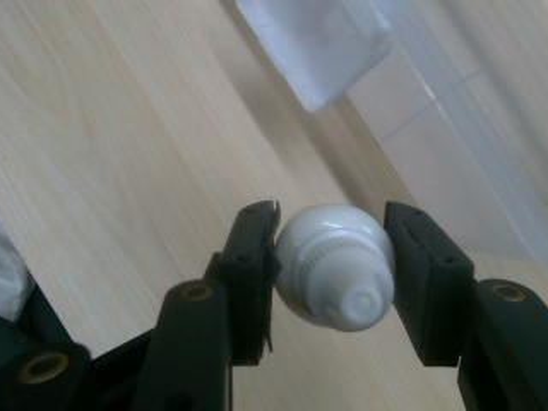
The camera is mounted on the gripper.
1. Give me the direct distance from pixel (249, 326) to the ribbed screw cap at (334, 266).
2.1 cm.
2. What's the as-the-crow-flies distance from pixel (84, 196) to pixel (108, 288)?
5.6 cm.
3. Which is nearer to the camera, would you say: pixel (108, 288) or pixel (249, 326)?
Pixel (249, 326).
4. From pixel (375, 60), how far is pixel (142, 324)?
18.8 cm.
5. I'd like the distance from the camera to the ribbed screw cap at (334, 266).
7.5 cm.
